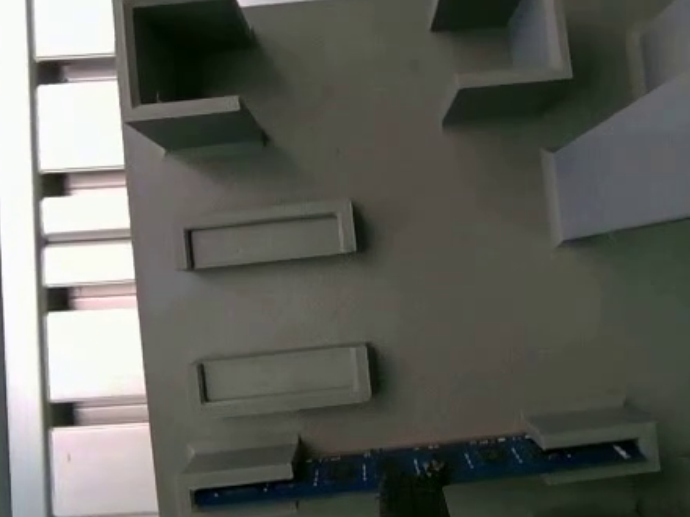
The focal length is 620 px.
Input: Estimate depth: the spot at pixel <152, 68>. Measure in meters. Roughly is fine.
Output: 0.19 meters.
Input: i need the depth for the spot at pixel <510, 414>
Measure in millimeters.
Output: 207 millimeters.
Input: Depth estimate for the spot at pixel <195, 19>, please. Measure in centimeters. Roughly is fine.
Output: 19 centimeters.
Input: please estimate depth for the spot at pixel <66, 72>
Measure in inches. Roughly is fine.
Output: 9 inches.
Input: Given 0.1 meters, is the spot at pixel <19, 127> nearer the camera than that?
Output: No.
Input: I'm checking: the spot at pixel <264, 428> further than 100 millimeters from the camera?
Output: Yes.
